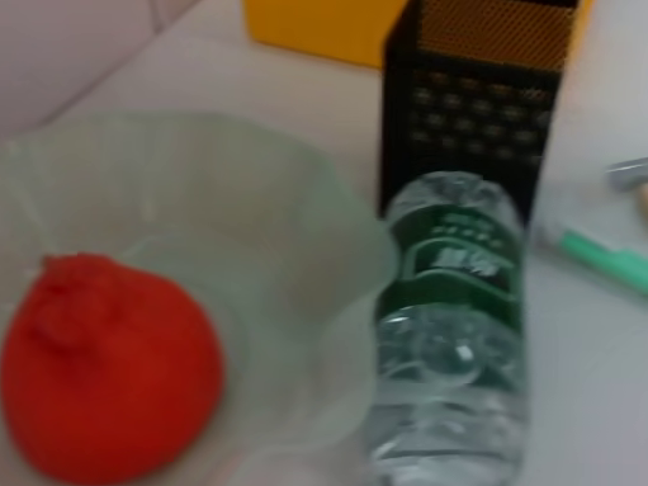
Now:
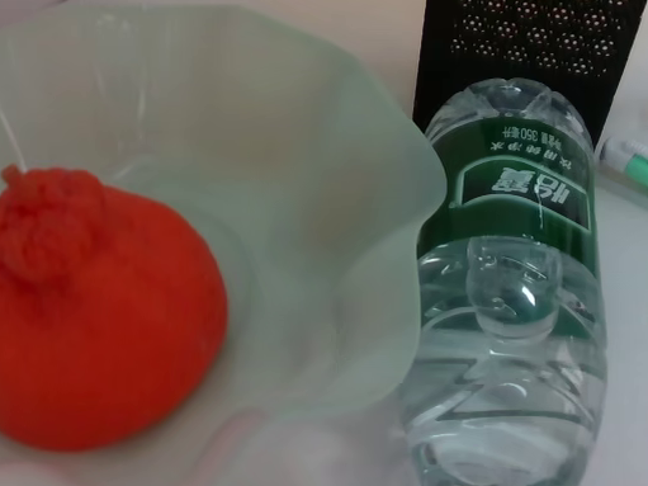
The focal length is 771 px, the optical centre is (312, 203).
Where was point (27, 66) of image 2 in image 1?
[52, 163]
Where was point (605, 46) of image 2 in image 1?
[533, 146]
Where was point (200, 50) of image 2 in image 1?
[198, 147]
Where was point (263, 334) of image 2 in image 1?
[252, 389]
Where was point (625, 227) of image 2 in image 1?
[559, 293]
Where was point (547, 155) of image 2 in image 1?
[480, 236]
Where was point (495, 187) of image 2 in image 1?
[437, 263]
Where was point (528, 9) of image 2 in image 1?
[465, 117]
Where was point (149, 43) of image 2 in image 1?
[155, 142]
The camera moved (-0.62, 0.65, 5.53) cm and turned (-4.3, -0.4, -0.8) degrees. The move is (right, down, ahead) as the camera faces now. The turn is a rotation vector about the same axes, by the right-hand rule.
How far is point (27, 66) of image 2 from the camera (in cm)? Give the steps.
Match in image 1: (52, 163)
Lens distortion: small
With the camera's turn undone = (52, 163) rotated by (4.3, 0.4, 0.8) degrees = (57, 101)
Parallax in y = 101 - 66 = 35 px
Pixels from centre = 101 - 203 = -102 px
Depth = (focal length * move down - pixels from centre * move ahead) / parallax = (771 * 0.65 - (-102) * 5.53) / 35 = (501.15 - (-564.06)) / 35 = 1065.21 / 35 = 30.4 cm
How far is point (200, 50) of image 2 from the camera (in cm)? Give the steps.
Match in image 1: (198, 147)
Lens distortion: small
With the camera's turn undone = (198, 147) rotated by (4.3, 0.4, 0.8) degrees = (204, 87)
Parallax in y = 87 - 50 = 37 px
Pixels from centre = 87 - 203 = -116 px
Depth = (focal length * move down - pixels from centre * move ahead) / parallax = (771 * 0.65 - (-116) * 5.53) / 37 = (501.15 - (-641.48)) / 37 = 1142.63 / 37 = 30.9 cm
